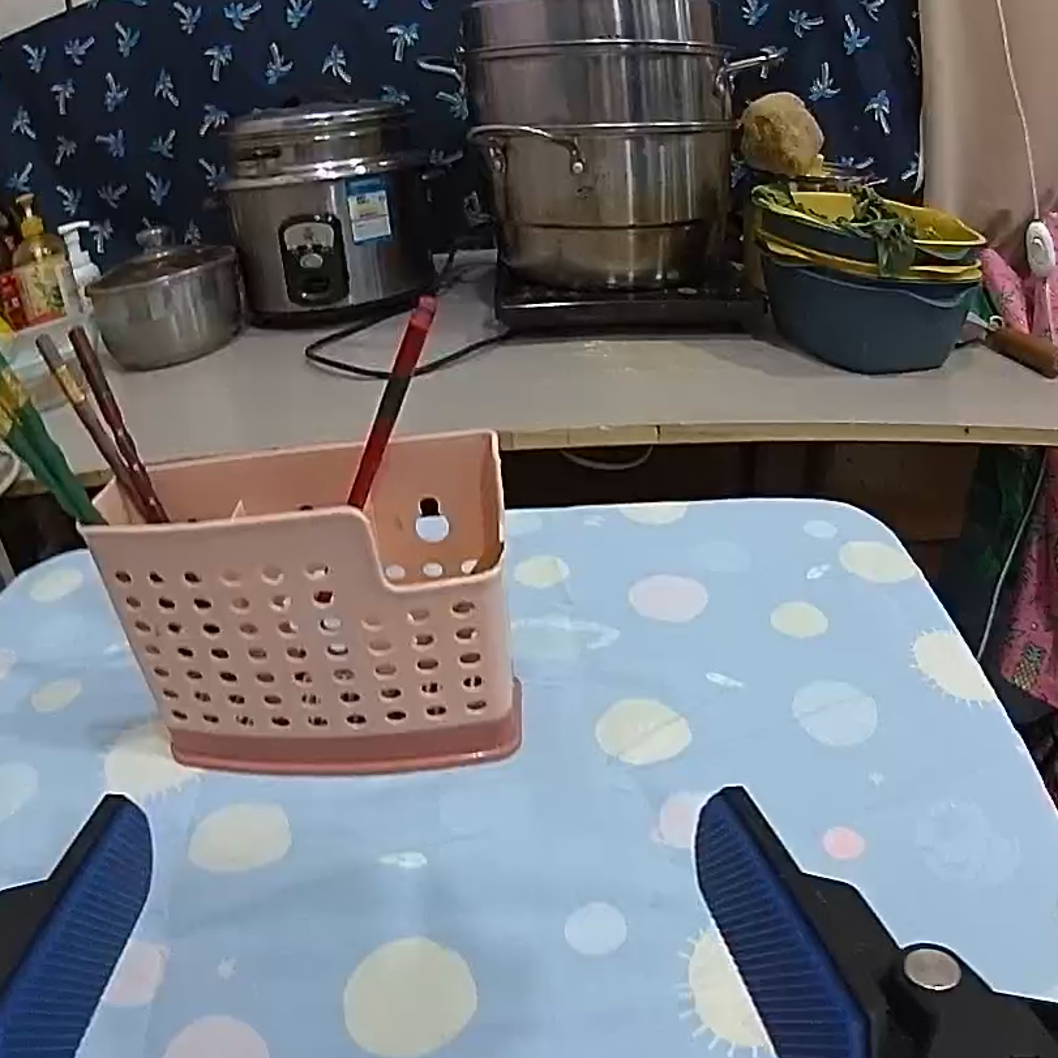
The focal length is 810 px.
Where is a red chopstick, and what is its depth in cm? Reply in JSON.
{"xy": [415, 333], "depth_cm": 27.6}
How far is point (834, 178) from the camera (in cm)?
77.2
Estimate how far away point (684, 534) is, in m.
0.529
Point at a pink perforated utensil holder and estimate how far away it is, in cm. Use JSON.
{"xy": [299, 633], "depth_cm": 35.1}
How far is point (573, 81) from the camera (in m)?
0.636
